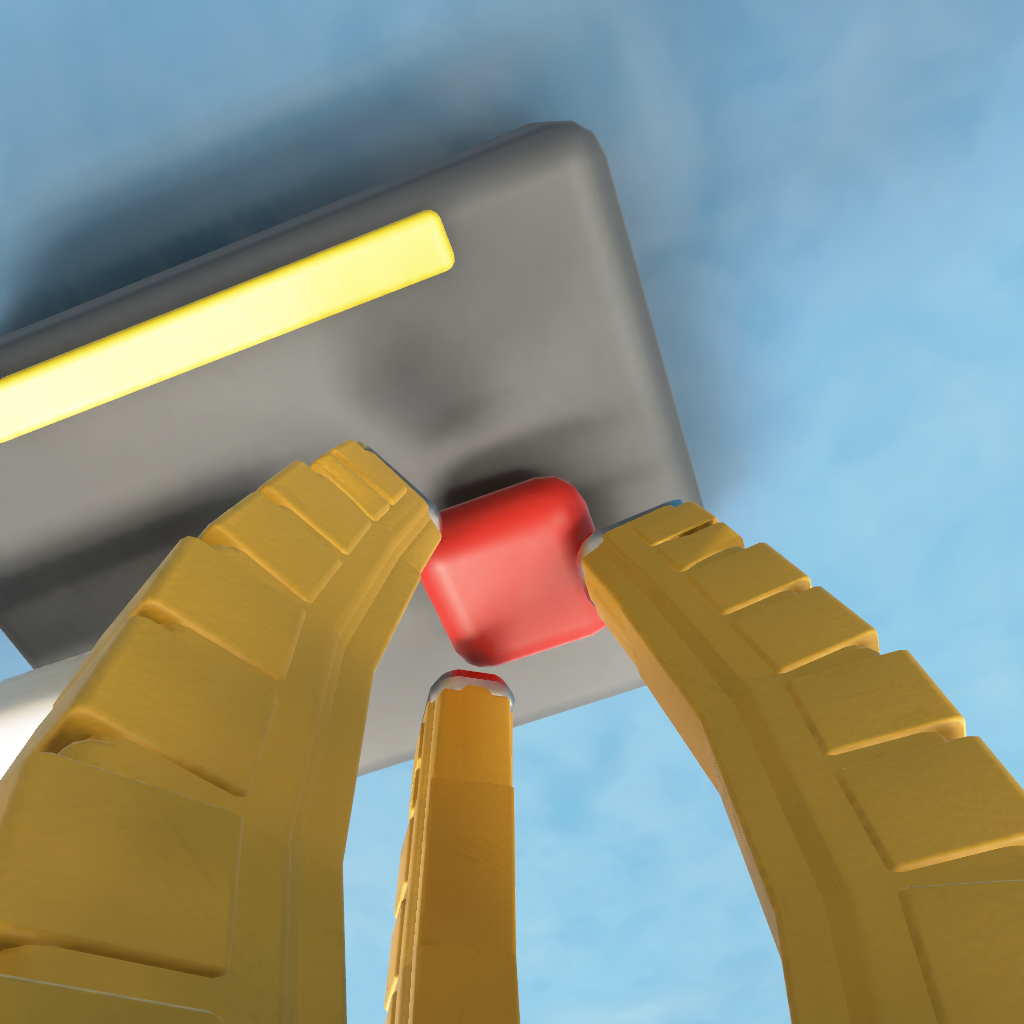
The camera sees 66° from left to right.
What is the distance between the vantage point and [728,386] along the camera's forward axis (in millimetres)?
204

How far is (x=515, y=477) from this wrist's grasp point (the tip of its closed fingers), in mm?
29

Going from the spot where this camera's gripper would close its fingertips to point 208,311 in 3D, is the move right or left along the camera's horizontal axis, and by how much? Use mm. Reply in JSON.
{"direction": "left", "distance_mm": 48}

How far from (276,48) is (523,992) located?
1.085 ft

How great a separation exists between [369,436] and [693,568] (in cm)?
6.7

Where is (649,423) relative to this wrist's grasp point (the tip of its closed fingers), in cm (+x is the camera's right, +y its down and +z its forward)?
(2.9, -3.3, 1.4)

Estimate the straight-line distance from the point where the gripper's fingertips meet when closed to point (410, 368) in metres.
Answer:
0.046

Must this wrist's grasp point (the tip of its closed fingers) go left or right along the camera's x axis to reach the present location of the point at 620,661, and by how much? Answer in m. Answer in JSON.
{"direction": "right", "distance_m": 0.027}

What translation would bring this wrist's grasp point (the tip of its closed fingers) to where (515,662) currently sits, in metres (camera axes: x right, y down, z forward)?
(0.004, 0.017, 0.037)

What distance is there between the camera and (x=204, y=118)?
170mm

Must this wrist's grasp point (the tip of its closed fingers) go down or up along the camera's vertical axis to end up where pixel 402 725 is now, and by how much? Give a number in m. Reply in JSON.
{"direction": "down", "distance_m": 0.032}

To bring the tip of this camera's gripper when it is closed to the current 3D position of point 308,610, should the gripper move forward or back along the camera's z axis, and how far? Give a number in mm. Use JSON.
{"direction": "back", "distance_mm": 54}

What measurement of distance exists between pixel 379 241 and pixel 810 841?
0.343 feet

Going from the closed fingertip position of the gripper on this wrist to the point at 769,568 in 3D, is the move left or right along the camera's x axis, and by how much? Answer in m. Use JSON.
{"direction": "right", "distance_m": 0.038}

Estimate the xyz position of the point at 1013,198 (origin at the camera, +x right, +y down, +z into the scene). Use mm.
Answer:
(120, -75, 187)

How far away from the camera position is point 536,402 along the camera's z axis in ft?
0.478

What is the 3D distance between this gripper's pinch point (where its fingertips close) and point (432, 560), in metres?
0.014

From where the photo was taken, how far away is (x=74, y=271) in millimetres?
183

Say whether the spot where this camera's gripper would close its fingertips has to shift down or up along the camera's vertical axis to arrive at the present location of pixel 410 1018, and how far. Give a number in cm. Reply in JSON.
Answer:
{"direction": "down", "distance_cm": 4.7}

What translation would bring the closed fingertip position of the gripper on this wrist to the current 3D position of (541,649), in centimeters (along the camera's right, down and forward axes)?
(0.9, 1.0, 1.4)
